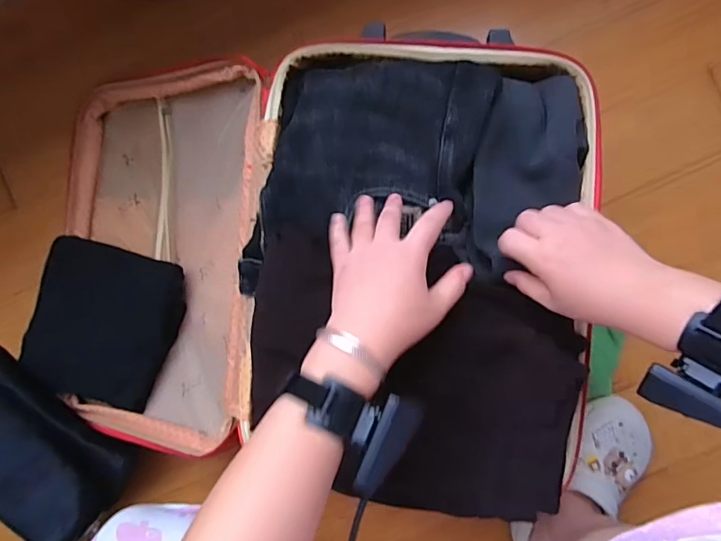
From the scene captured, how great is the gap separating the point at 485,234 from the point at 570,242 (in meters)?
0.103

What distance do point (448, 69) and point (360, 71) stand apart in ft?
0.303

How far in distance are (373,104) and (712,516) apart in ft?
1.460

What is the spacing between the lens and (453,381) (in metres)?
0.459

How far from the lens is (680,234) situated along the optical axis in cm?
69.5

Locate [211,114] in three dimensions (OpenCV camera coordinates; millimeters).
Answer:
(-197, -205, 618)

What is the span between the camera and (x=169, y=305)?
67.0 cm

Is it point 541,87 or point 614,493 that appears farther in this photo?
point 614,493

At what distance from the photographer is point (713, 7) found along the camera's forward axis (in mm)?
646

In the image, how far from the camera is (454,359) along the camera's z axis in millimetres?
461

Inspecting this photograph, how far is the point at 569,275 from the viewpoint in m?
0.380

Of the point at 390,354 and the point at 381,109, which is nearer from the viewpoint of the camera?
the point at 390,354

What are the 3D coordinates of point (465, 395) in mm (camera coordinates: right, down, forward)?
(102, 122, 456)

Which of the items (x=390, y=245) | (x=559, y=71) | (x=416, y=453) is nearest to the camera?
(x=390, y=245)

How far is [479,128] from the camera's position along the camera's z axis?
1.512 ft

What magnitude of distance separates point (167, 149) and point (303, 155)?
0.945 feet

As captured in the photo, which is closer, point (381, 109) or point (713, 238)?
point (381, 109)

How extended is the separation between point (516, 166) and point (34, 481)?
70.6cm

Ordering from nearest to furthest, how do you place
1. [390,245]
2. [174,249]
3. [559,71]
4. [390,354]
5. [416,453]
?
[390,354] → [390,245] → [416,453] → [559,71] → [174,249]

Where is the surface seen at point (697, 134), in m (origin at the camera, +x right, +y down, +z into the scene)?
(0.482, -0.194, 0.670)

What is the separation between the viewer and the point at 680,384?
343mm

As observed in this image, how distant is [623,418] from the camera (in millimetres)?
612

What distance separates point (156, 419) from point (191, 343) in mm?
105
